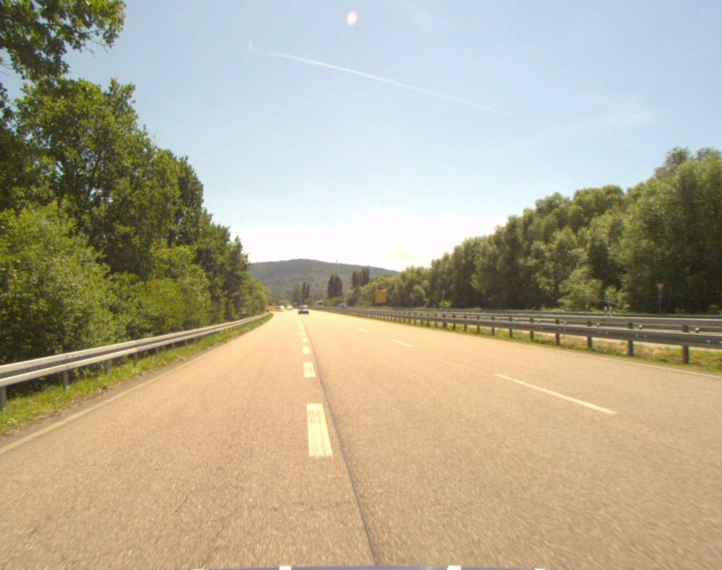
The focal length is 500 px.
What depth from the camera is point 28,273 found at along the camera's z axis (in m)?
10.8

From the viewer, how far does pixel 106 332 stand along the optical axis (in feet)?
40.1

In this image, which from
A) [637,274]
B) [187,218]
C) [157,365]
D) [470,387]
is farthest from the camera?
[637,274]

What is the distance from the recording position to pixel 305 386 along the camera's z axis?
1037cm

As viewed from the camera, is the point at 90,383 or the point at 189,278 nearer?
the point at 90,383

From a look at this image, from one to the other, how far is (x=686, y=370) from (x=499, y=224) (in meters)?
57.2

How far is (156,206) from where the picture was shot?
67.4 feet

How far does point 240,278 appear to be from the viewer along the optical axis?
49.7 meters

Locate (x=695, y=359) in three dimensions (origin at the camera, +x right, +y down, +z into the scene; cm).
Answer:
(812, 193, 1377)

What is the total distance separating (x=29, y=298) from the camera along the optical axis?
379 inches

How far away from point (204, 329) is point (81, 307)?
1528 centimetres

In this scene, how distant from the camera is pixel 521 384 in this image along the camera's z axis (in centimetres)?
1023

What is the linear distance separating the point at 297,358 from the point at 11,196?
9396 millimetres

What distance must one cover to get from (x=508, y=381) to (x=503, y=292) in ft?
182

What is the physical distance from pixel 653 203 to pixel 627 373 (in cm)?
3785

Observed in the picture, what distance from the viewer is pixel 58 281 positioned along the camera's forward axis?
9.85 meters

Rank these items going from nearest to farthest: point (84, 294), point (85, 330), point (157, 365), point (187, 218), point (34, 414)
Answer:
point (34, 414) → point (84, 294) → point (85, 330) → point (157, 365) → point (187, 218)

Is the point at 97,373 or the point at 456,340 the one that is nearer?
the point at 97,373

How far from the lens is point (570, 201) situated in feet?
222

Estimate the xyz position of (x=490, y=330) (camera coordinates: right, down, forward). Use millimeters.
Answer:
(6424, 2485, 27296)

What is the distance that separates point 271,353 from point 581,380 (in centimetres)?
1037

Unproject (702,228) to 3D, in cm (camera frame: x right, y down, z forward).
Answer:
(2460, -397, 4178)

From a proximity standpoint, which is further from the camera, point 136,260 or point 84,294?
point 136,260
